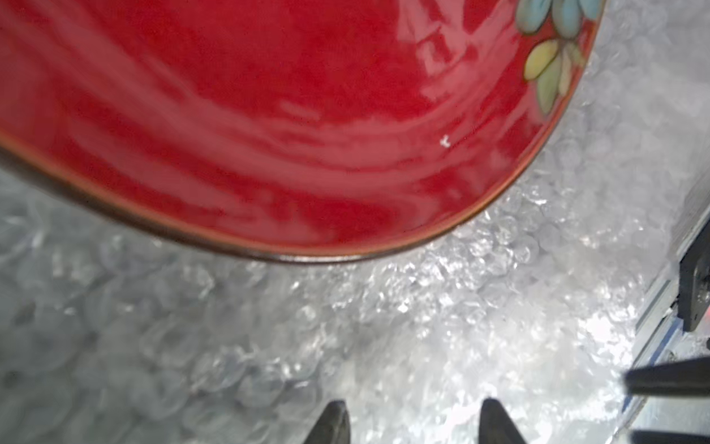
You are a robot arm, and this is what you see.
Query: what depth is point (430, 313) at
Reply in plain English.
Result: Maybe 4.6 inches.
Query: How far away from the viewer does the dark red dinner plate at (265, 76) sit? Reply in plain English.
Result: The dark red dinner plate at (265, 76) sits about 2.9 inches away.
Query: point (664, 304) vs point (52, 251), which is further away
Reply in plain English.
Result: It would be point (664, 304).
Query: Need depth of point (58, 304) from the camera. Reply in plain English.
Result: Its depth is about 2.8 inches.
